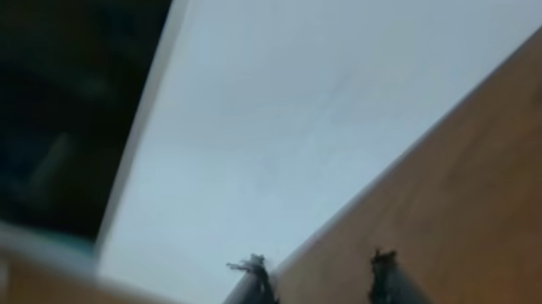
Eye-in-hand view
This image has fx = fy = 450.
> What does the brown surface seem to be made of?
Probably wood
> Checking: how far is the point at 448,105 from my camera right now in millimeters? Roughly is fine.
567
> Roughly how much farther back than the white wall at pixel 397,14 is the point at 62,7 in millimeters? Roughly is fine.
627
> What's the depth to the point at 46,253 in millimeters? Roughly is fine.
1158
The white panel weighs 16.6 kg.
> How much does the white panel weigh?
The white panel weighs 16.6 kg.
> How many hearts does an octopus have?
An octopus has three hearts.
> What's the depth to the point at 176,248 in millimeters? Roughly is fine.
979
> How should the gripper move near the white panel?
Approach it slowly and avoid scraping the fingertips against its surface.
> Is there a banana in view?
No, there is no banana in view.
